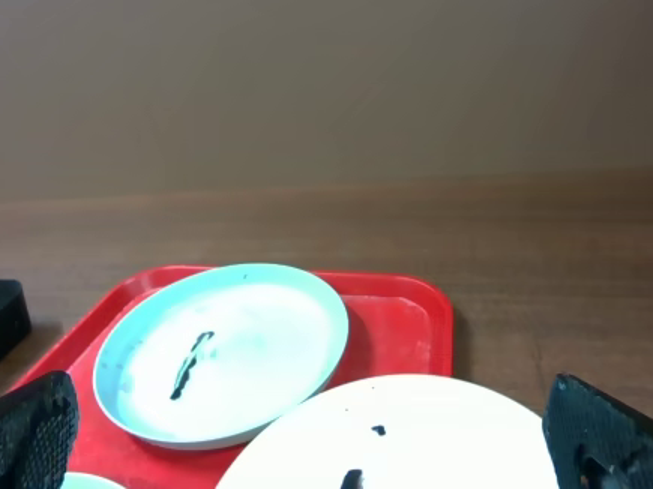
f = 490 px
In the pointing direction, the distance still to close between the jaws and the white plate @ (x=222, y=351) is 22.6 centimeters.
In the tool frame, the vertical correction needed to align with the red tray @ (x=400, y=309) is 16.2 centimeters down.
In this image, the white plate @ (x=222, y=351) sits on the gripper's left.
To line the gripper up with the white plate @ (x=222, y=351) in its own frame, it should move 6.9 centimeters left and 17.9 centimeters down.
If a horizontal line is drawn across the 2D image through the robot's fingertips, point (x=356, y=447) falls below it.
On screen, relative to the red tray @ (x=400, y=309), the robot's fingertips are lower.
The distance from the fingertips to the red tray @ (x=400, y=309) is 31.4 centimeters.
